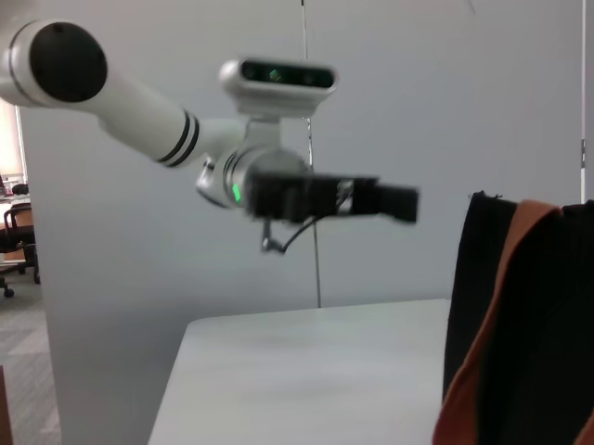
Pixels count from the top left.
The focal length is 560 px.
Query: does the spot at pixel x=577, y=195 sit further than 50 cm away from the lens
Answer yes or no.
Result: yes
Query: Tell me how far into the scene the spot at pixel x=143, y=226 sits, measured from the camera. Answer in centimetres. No need to be exact. Digits only.
Result: 81
Query: depth from camera for the spot at pixel x=383, y=287
Answer in centimetres. No need to be exact. Digits only.
Result: 84
Query: I need to know: is the spot at pixel x=534, y=399 nearer the camera than the table seen at x=316, y=372 is? Answer yes or no.
Result: yes
Query: In this picture, how far from the camera is the spot at pixel x=265, y=332? Answer in centimetres. No need to be exact. Digits only.
Result: 74
